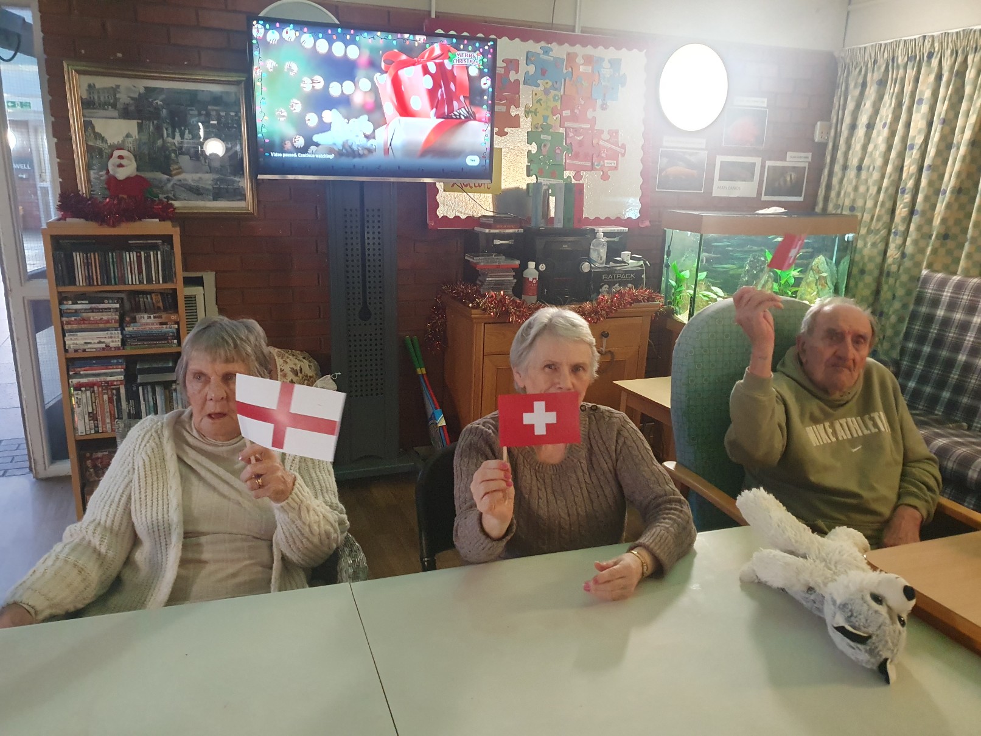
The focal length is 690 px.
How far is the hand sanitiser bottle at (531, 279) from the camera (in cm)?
334.6
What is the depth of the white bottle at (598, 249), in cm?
356.8
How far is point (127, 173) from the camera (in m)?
2.947
